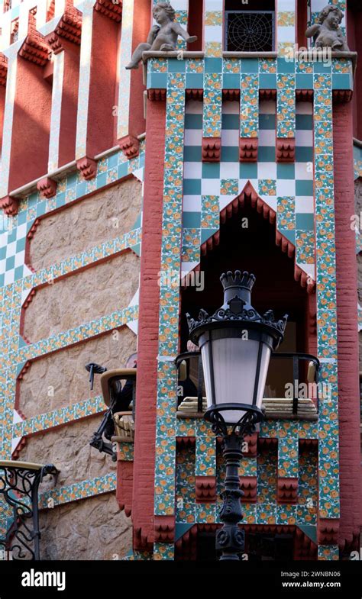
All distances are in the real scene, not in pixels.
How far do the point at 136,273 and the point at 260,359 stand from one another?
7.63 meters

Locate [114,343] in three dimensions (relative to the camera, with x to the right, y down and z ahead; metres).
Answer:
(-0.88, 0.58, 19.00)

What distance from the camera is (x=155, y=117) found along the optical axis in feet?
57.1

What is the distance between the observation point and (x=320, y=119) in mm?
17250

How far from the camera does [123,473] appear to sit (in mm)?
16328

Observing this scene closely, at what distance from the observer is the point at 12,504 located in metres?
18.5

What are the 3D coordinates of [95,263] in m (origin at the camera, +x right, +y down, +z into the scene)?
(-1.16, -0.49, 19.61)

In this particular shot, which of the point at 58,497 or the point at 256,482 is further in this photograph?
the point at 58,497

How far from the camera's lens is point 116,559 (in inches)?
697

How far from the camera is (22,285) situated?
67.5 ft

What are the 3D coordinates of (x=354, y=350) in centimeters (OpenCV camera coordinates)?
(196, 58, 1636)

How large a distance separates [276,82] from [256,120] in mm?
548

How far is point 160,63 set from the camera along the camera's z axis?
17.5m

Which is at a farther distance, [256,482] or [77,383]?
[77,383]

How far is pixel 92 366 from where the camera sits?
17.5 metres

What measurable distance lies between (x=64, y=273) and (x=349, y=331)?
16.5 ft

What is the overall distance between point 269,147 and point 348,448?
3786mm

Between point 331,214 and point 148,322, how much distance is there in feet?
8.13

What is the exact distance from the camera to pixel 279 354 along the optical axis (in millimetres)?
15172

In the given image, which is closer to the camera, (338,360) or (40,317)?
(338,360)

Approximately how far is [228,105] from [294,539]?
208 inches
